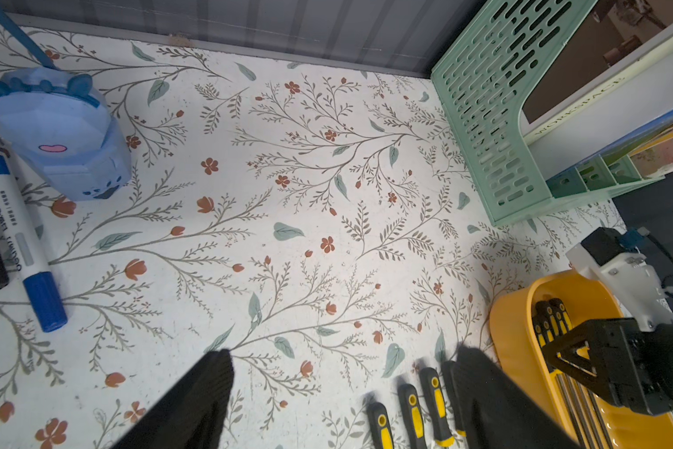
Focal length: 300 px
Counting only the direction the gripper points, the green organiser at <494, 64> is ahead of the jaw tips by 14 in.
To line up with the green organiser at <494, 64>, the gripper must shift right.
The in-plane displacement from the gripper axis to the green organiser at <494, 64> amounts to 8 in right and 2 in up.
